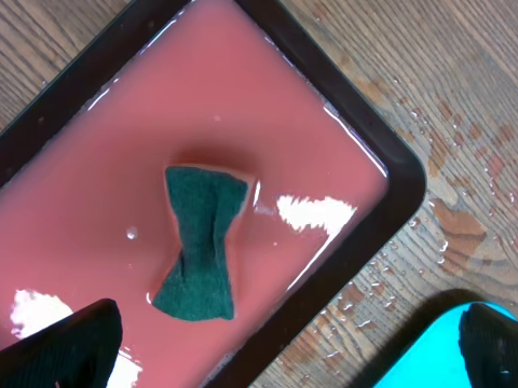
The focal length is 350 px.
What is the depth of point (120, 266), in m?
0.219
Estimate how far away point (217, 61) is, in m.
0.211
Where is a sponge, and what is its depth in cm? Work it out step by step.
Location: (207, 193)
Edge pixels: (193, 321), (207, 170)
Apparent size = √((207 - 193)² + (321 - 170)²) = 152 px
True size ≈ 9.0 cm
Depth = focal length × true size / apparent size = 350 × 9.0 / 152 = 20.7 cm
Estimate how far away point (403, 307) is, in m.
0.263
